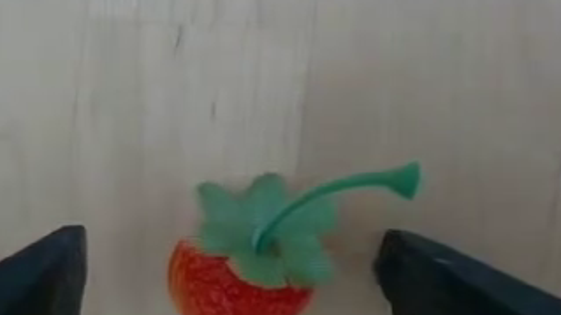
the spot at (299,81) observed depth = 106 millimeters.
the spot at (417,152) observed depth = 106 millimeters.
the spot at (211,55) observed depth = 106 millimeters.
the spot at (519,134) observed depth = 105 millimeters.
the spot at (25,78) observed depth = 107 millimeters.
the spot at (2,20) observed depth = 106 millimeters.
